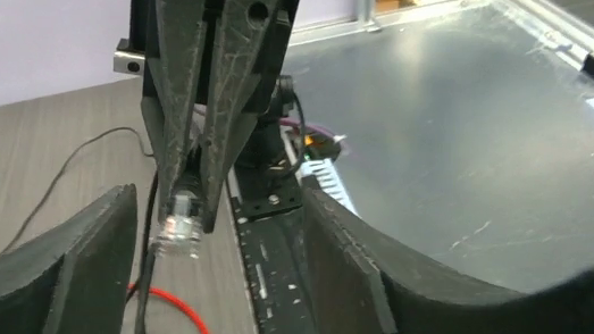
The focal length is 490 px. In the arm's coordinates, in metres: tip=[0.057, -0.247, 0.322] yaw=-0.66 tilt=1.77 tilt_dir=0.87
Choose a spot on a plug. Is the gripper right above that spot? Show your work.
Plug: at (181, 225)
Going straight down, the gripper lands: below the image
Error right in the image: about -0.015 m
Error up in the image: about 0.001 m
Image right, in the arm's axes = (cos(yaw), sin(yaw)) = (cos(-0.66), sin(-0.66)) = (0.790, -0.613)
Image up, in the arm's axes = (-sin(yaw), cos(yaw)) = (0.613, 0.790)
Move = error right * image right + error up * image up = -0.015 * (0.790, -0.613) + 0.001 * (0.613, 0.790) = (-0.011, 0.010) m
Goal = tip + move = (0.057, -0.247) + (-0.011, 0.010) = (0.046, -0.237) m
Distance to move = sqrt((-0.011)^2 + 0.010^2) = 0.015 m
Lined up (within 0.02 m)? 0.015 < 0.02, so yes
